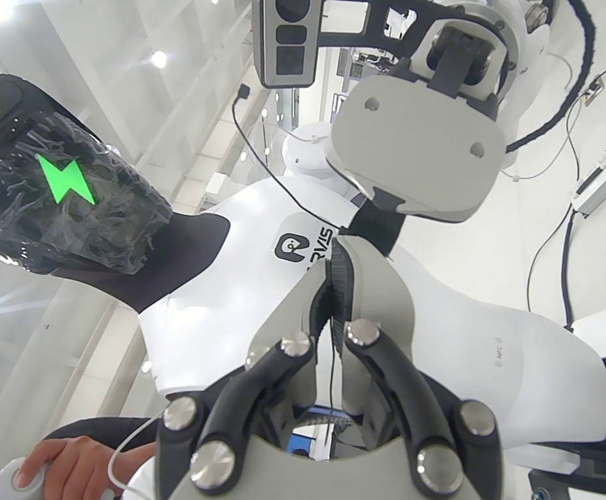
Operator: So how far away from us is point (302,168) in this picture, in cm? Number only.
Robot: 46.8
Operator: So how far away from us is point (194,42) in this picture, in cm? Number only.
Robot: 465.1
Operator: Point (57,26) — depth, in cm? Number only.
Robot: 298.0
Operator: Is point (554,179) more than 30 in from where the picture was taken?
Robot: yes
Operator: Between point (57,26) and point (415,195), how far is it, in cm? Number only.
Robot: 436.7
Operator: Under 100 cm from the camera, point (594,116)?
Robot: no
